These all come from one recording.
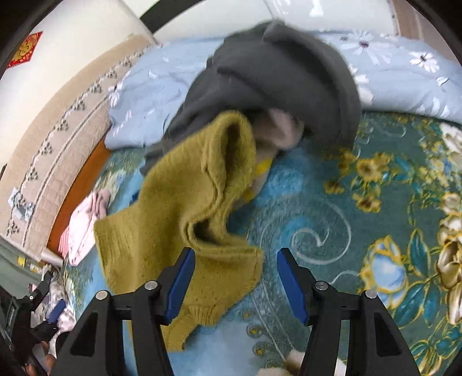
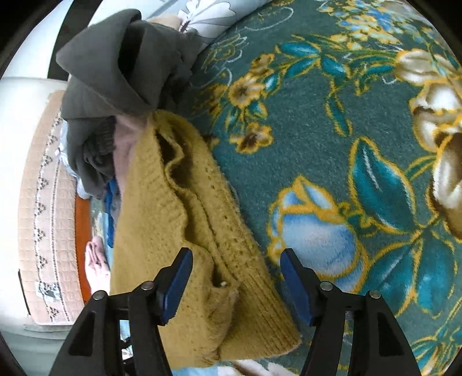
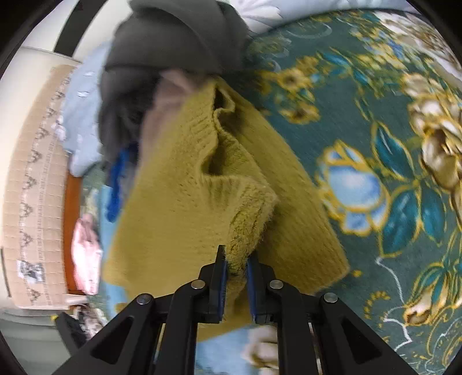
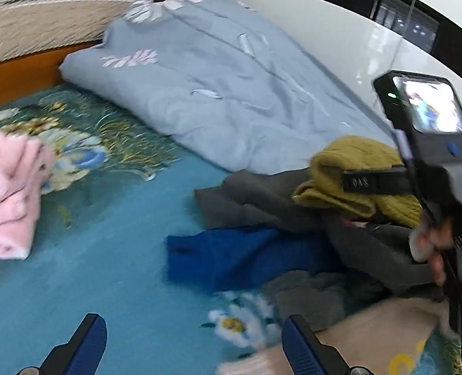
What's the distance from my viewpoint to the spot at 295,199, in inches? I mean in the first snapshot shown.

9.6 inches

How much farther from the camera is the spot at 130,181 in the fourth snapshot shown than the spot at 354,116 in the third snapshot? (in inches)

10.9 inches

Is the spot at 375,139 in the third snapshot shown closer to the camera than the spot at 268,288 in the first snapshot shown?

Yep

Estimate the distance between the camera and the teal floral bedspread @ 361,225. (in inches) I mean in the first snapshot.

7.1 inches

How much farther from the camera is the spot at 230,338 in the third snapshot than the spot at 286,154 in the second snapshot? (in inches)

2.4 inches

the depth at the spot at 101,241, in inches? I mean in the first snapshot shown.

12.6 inches

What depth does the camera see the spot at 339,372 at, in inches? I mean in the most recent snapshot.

2.8 inches

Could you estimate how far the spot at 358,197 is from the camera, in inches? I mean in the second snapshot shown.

3.5 inches

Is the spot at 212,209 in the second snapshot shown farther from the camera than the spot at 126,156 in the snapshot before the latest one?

Nope

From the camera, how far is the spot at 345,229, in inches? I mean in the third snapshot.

5.5 inches

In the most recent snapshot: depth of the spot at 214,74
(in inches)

25.2 inches

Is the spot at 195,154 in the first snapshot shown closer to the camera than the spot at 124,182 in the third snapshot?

Yep

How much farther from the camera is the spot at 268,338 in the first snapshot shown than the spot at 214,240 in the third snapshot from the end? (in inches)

0.9 inches

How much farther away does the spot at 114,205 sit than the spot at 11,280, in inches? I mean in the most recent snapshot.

5.5 inches

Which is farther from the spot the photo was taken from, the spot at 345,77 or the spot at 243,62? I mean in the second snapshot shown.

The spot at 243,62

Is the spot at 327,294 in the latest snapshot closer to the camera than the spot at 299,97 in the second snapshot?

Nope

